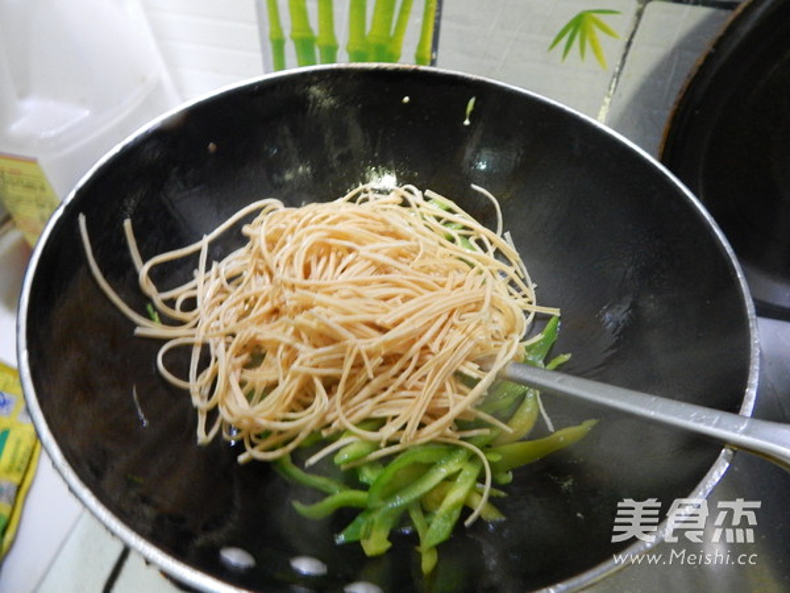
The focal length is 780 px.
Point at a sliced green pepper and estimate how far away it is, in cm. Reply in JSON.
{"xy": [536, 447], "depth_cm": 32.2}
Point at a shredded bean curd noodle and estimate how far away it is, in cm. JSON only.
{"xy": [341, 320], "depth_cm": 33.6}
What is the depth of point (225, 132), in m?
0.368
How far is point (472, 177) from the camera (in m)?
0.395
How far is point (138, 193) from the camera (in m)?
0.343
